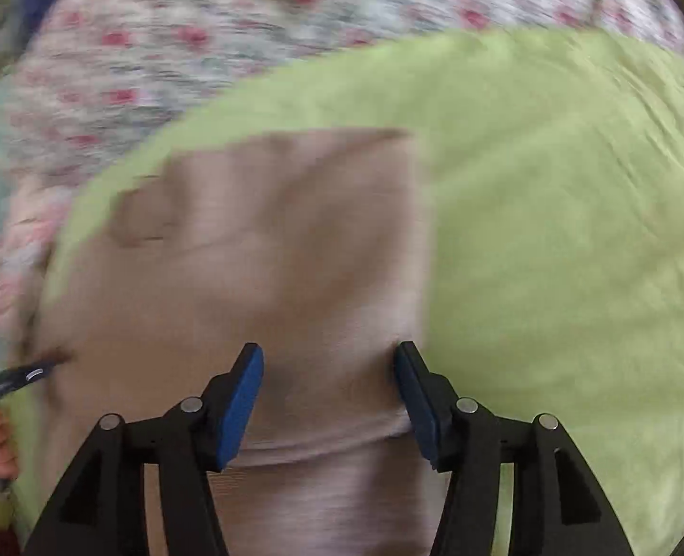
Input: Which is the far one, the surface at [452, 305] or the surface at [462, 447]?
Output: The surface at [452, 305]
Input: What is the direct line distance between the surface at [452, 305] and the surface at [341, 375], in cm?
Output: 6.5 cm
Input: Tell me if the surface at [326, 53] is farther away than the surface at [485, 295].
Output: Yes
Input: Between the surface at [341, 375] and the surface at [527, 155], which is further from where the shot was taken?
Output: The surface at [527, 155]
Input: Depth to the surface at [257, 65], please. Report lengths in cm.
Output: 28.5 cm
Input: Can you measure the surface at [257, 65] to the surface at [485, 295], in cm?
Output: 35.9 cm
